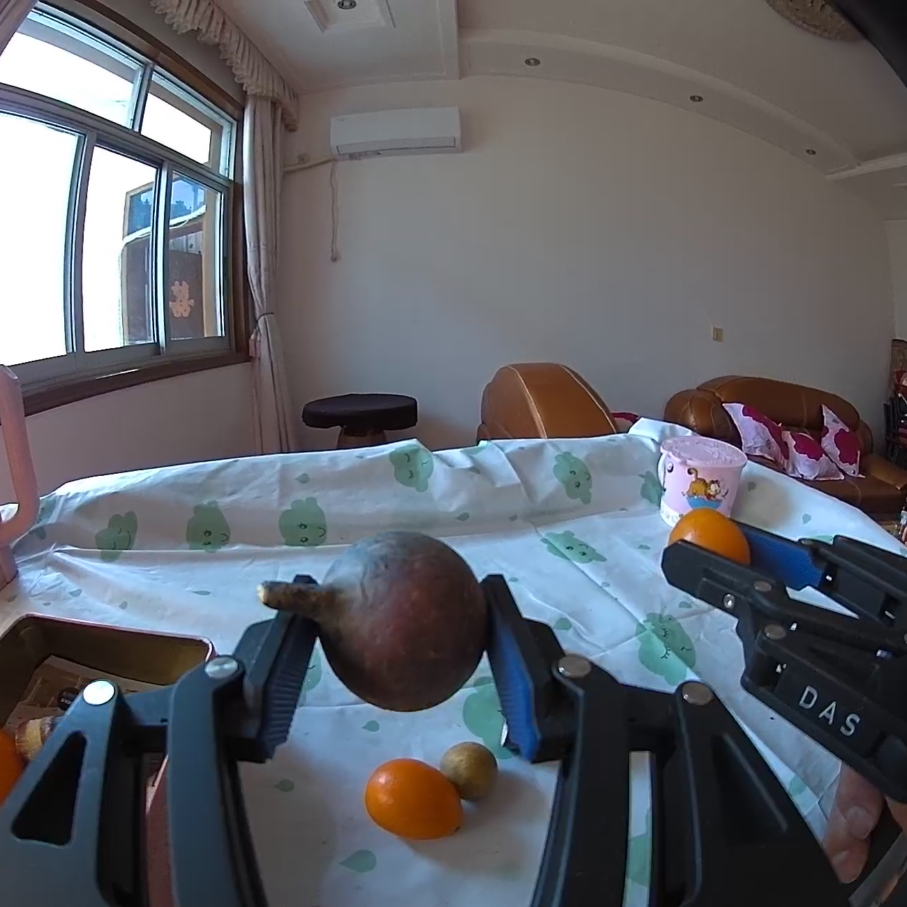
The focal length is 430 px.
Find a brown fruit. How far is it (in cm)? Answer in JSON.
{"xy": [400, 609], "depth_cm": 9.2}
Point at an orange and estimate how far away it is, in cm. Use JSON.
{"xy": [408, 798], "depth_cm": 12.7}
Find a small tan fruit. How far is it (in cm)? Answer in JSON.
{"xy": [470, 767], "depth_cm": 14.4}
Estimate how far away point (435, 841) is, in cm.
12.5
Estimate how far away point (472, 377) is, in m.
2.433
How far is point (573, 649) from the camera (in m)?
0.234
